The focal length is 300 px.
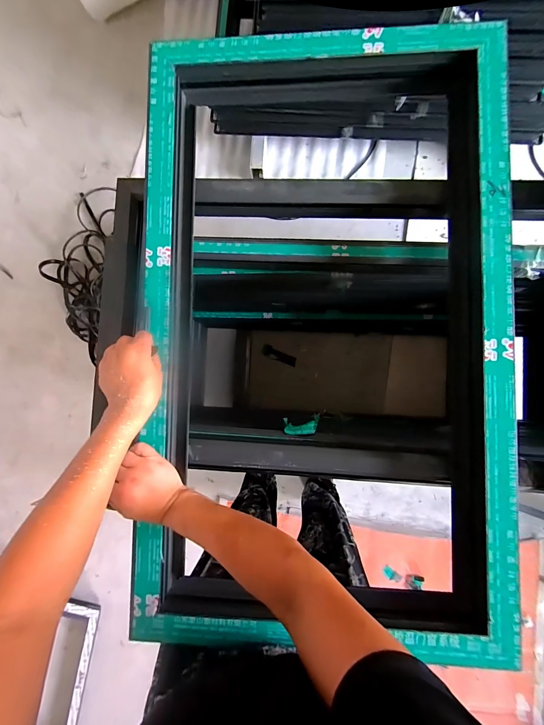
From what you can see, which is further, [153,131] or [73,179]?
[73,179]

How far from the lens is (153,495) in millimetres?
425

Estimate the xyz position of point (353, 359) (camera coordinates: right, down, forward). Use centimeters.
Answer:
(36.8, -1.6, 134.7)

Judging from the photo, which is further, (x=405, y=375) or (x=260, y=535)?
(x=405, y=375)

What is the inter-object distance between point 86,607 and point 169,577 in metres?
1.174

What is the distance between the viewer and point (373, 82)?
0.538 m

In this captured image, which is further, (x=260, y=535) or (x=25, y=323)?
(x=25, y=323)

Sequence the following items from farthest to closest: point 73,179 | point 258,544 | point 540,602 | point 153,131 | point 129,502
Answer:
1. point 73,179
2. point 540,602
3. point 153,131
4. point 129,502
5. point 258,544

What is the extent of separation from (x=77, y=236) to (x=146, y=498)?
4.570ft

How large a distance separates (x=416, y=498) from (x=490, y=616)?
928 mm

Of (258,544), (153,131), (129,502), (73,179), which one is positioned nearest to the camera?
(258,544)

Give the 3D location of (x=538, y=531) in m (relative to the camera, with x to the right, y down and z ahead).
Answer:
(1.072, 0.680, 1.208)

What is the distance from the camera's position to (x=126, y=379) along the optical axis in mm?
386

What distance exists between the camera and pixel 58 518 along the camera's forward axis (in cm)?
30.0

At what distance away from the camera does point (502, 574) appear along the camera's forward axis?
430 millimetres

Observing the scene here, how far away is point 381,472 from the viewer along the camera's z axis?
520mm

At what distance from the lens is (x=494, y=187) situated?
1.501 feet

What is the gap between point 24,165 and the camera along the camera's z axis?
140.6cm

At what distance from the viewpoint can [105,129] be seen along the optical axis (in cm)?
141.3

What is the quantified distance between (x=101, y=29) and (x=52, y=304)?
4.399 ft

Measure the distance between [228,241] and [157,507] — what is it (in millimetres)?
501

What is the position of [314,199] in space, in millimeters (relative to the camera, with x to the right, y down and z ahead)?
(78, -299, 548)

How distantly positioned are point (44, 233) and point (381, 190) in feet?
5.046
